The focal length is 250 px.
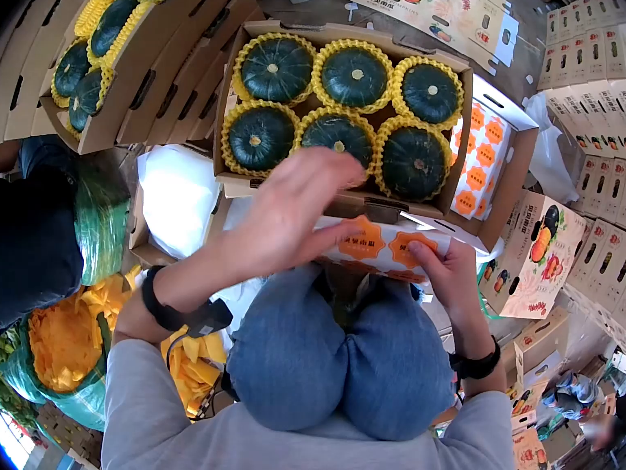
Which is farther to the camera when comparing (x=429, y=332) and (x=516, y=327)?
(x=516, y=327)

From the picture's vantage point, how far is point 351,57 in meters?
0.242

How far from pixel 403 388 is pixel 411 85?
0.329 m

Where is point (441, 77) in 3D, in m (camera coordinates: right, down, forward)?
(0.157, -0.198, 0.237)

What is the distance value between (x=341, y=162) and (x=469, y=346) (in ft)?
0.913

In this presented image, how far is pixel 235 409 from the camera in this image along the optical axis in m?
0.215

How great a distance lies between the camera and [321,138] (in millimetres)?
280

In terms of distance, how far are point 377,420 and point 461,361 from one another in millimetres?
189

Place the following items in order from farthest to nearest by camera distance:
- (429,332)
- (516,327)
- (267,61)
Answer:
1. (516,327)
2. (267,61)
3. (429,332)

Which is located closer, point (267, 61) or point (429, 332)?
point (429, 332)

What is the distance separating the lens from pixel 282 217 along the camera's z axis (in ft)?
0.636

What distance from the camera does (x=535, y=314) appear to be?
17.50 inches

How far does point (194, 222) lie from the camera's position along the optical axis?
604mm

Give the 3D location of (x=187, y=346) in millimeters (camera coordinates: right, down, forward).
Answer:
(-431, 373, 715)

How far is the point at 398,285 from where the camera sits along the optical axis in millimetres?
346

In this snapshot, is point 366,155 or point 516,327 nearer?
point 366,155

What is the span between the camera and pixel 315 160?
0.641ft

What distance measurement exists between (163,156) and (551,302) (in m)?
1.080

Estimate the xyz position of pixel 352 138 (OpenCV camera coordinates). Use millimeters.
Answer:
(45, -114, 276)

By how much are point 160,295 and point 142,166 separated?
45.3 cm

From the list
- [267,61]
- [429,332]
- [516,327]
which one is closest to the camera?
[429,332]

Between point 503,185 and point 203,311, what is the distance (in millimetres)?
718

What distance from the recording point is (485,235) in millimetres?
549
